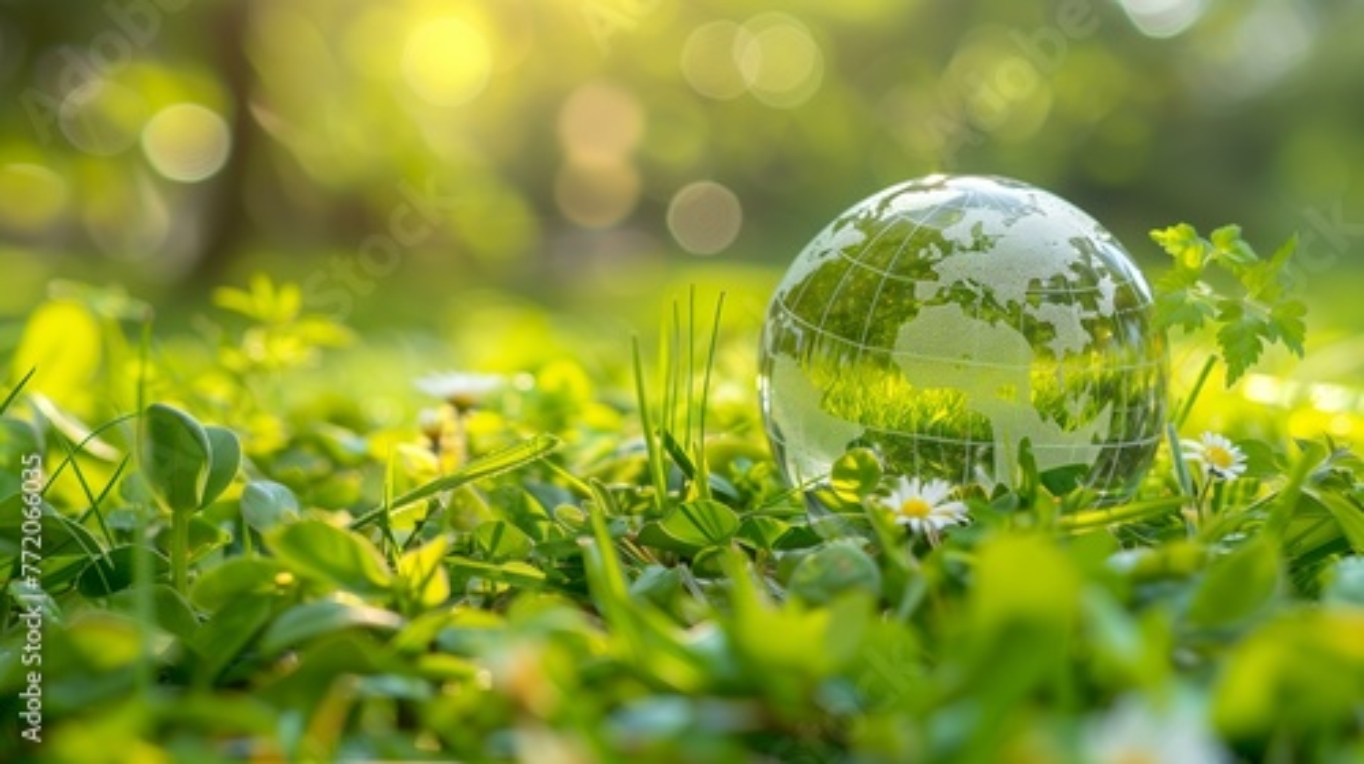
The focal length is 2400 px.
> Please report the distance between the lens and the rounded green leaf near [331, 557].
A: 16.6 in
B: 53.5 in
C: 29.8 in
A
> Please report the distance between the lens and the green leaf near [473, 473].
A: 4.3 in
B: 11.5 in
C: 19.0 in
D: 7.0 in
C
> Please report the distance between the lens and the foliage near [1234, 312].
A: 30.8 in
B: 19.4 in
B
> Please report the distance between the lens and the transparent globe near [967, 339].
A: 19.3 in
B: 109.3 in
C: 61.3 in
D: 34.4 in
A
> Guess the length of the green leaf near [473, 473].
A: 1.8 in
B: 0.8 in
A
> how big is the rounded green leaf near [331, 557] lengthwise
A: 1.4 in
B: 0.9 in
B
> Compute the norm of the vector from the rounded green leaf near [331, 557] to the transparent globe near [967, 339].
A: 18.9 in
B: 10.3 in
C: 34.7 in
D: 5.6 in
D
